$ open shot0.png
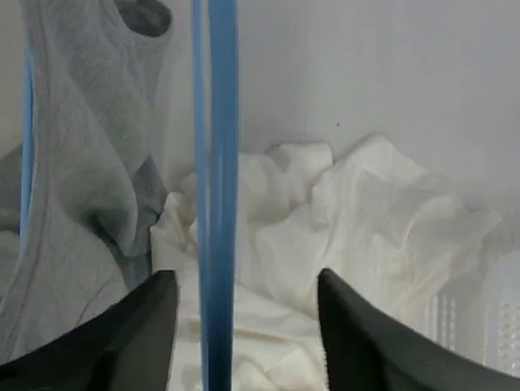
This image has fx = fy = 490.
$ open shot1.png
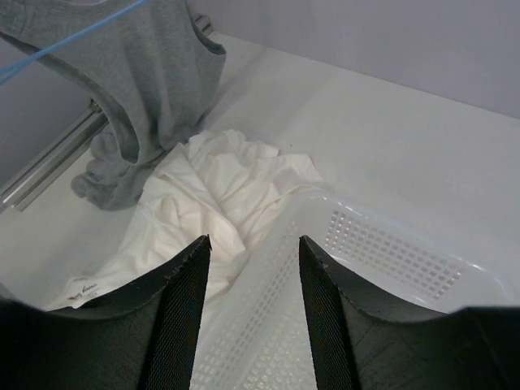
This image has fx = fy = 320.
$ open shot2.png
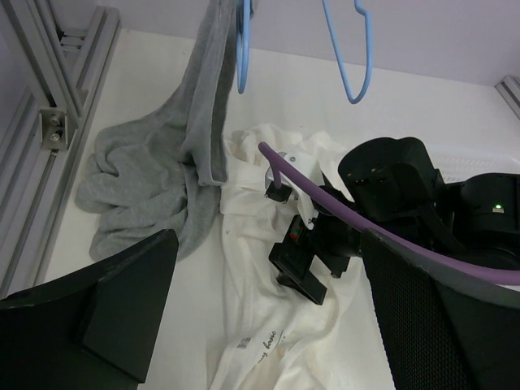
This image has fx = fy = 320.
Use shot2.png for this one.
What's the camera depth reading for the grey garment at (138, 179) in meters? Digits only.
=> 0.445
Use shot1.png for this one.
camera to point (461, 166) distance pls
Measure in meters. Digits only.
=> 0.526
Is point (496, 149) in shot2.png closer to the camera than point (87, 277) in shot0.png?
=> no
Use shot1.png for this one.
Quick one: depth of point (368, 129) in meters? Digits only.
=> 0.589
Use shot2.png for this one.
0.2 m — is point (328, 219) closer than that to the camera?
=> no
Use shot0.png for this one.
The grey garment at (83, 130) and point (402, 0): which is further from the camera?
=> point (402, 0)
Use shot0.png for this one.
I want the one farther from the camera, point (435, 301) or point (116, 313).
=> point (435, 301)
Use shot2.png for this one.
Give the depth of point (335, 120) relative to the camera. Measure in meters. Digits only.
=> 0.653
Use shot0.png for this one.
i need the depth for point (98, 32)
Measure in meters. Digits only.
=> 0.240
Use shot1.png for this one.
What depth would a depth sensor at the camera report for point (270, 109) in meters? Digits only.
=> 0.646
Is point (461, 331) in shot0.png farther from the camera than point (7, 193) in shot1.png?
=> no
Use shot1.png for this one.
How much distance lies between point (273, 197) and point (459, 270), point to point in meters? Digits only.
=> 0.263
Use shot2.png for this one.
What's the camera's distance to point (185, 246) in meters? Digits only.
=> 0.424
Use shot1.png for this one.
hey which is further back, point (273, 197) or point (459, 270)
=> point (273, 197)
